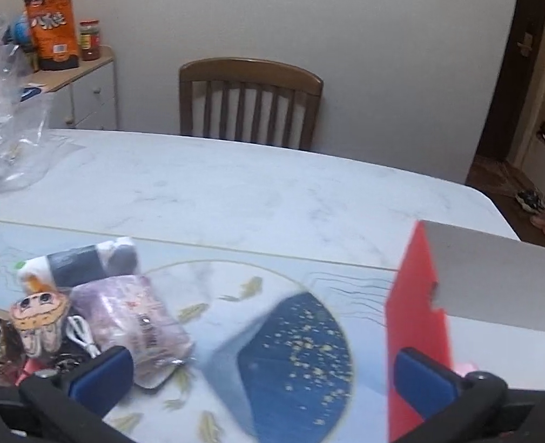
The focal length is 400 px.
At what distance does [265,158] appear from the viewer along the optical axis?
66.8 centimetres

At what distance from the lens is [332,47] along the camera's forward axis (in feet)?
3.865

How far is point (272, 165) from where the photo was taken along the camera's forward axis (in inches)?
25.62

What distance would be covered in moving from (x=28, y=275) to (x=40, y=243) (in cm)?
15.2

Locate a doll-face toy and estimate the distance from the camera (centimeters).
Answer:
(37,314), 27.0 centimeters

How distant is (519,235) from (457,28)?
1500 millimetres

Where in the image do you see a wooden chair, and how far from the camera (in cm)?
[250, 103], 130.2 cm

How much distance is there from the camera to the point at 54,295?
0.955ft

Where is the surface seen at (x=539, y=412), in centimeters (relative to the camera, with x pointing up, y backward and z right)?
(-3.8, -6.3, 5.6)

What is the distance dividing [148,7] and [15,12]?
480 millimetres

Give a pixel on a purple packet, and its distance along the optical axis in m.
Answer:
[134,320], 0.282 m

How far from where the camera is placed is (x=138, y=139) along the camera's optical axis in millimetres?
693

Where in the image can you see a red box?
(417,342)

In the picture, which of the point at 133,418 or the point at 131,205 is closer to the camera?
the point at 133,418

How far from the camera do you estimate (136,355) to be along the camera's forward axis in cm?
27.5

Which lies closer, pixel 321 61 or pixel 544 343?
pixel 544 343

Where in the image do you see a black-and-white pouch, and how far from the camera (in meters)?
(80, 266), 0.314 meters

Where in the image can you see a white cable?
(80, 336)

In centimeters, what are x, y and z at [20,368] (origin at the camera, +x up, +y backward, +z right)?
(-11.2, -25.8, -20.1)

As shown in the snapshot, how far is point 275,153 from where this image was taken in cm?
68.8

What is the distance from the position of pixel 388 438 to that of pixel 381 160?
3.943ft

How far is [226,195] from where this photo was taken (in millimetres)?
559

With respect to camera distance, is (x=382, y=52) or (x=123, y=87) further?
(x=123, y=87)
